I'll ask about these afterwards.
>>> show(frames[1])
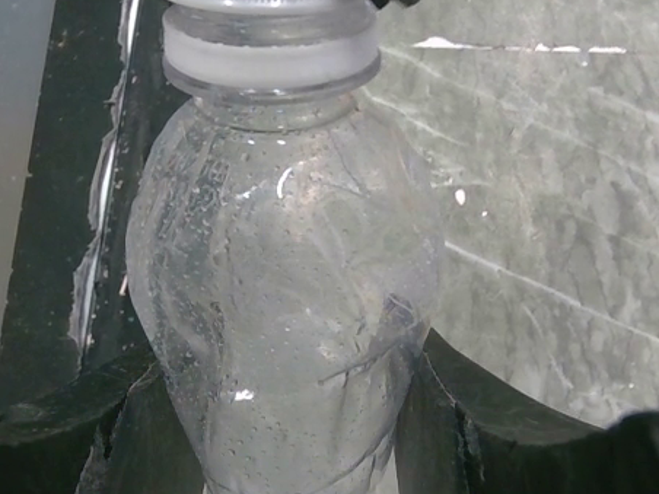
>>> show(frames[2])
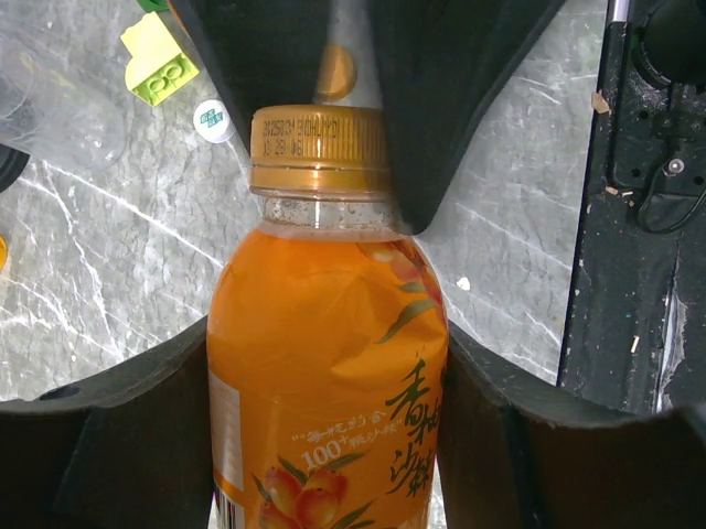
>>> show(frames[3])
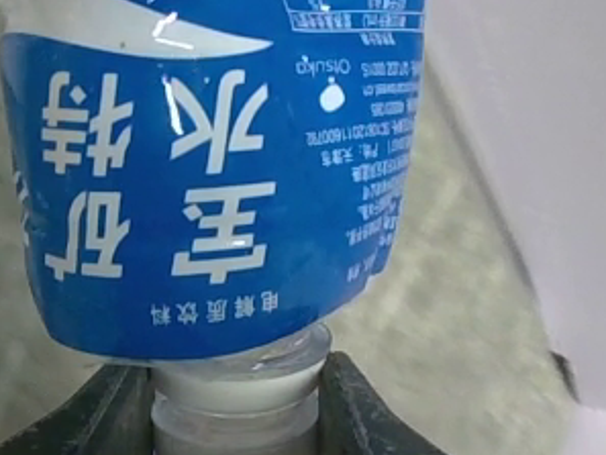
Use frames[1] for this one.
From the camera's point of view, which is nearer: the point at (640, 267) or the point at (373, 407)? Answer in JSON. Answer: {"value": "point at (373, 407)"}
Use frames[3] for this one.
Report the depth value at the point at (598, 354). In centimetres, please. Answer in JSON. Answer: {"value_cm": 62.2}
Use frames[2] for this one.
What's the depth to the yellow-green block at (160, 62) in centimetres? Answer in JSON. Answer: {"value_cm": 30.5}
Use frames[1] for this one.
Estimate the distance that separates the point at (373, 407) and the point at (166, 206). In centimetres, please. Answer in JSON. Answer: {"value_cm": 4.7}
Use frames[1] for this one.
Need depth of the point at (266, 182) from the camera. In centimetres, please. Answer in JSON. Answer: {"value_cm": 8.1}
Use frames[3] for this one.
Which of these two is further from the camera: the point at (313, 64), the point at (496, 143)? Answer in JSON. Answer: {"value": "point at (496, 143)"}
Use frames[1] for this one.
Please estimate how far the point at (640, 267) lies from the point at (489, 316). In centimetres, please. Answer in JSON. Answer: {"value_cm": 7.8}
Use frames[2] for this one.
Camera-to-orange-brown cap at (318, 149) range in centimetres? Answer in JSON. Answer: {"value_cm": 9.1}
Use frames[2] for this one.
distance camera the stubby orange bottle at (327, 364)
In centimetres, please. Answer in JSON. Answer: {"value_cm": 8.6}
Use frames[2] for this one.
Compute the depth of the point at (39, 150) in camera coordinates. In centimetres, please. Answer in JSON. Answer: {"value_cm": 28.4}
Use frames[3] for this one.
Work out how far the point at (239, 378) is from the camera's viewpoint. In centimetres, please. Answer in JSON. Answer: {"value_cm": 11.8}
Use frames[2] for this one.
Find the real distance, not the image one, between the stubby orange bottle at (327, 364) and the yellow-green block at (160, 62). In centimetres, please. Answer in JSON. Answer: {"value_cm": 30.5}
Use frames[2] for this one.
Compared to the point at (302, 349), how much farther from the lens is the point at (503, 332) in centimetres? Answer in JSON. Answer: {"value_cm": 21.6}
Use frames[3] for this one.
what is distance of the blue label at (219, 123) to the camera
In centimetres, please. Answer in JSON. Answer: {"value_cm": 9.3}
